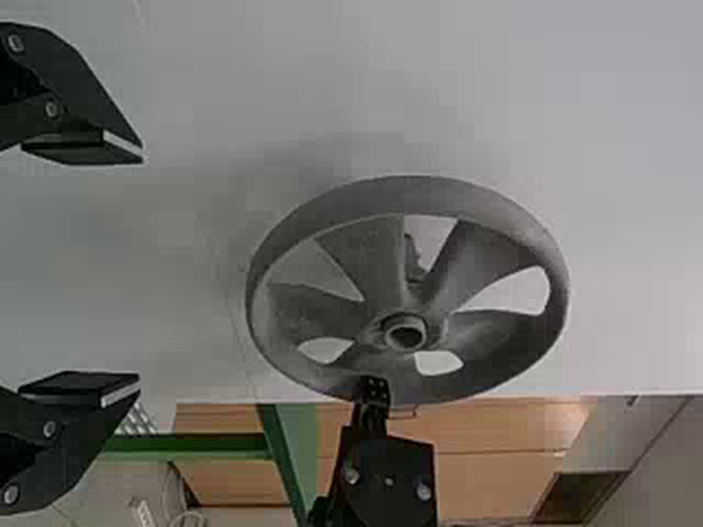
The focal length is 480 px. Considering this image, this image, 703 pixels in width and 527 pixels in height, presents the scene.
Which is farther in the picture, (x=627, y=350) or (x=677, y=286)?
(x=627, y=350)

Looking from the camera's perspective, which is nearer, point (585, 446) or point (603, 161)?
point (603, 161)

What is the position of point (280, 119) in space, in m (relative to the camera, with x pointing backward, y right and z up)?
(-0.401, -0.061, 0.122)

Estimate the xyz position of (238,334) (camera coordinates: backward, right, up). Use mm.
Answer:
(-592, -142, -90)

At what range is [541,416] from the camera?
70.59 inches

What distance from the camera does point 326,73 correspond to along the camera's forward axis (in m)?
0.375

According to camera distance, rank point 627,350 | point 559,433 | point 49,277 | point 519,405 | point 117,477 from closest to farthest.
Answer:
point 49,277, point 627,350, point 117,477, point 519,405, point 559,433

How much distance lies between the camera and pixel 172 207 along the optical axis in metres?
0.461

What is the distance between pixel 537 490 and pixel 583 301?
208.6 cm

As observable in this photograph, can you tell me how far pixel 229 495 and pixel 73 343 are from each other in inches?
72.65

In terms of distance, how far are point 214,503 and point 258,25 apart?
237.1cm

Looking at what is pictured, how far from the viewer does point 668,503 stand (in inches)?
91.95

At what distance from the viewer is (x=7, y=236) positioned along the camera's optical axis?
485mm

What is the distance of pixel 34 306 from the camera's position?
556 mm

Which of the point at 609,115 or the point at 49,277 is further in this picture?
the point at 49,277

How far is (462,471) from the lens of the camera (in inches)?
82.71

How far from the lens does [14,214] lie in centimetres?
46.7

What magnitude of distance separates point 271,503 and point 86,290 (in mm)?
2013

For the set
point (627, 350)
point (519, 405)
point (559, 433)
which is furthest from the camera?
point (559, 433)

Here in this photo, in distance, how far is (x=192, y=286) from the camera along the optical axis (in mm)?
534

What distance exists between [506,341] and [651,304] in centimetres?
22.9

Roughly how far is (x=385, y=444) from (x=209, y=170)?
29.0 cm

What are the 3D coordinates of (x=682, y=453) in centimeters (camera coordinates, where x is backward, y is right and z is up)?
(-227.4, 158.0, -90.9)
